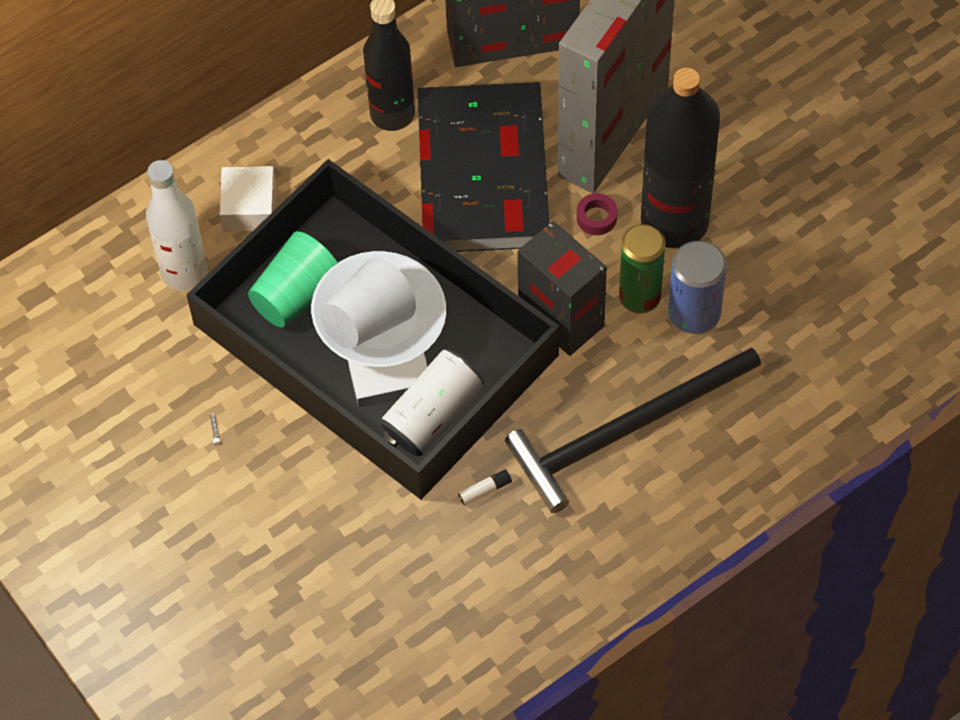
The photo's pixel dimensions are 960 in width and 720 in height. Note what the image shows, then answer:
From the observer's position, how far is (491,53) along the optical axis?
3.382 metres

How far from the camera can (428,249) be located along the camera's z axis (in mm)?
3208

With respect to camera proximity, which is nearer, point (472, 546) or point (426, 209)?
point (472, 546)

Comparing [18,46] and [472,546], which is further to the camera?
[18,46]

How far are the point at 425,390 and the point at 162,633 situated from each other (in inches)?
16.66

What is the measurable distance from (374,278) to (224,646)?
0.473 meters

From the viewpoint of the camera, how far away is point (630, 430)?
3109mm

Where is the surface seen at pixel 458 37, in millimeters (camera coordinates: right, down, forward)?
(-28, -420, 3337)

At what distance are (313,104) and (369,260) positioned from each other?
0.348 meters

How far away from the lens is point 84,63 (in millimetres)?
3394

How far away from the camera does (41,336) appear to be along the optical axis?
10.534 feet

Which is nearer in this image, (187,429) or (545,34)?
(187,429)

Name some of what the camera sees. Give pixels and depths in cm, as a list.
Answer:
- battery [485,487]: 307.6 cm

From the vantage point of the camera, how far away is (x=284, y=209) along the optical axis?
3.210 metres

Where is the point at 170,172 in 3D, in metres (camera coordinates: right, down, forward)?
(-0.368, -0.223, 3.049)

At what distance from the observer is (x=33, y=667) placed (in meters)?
3.898

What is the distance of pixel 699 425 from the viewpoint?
312.9 centimetres

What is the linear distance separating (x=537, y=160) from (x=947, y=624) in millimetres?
813
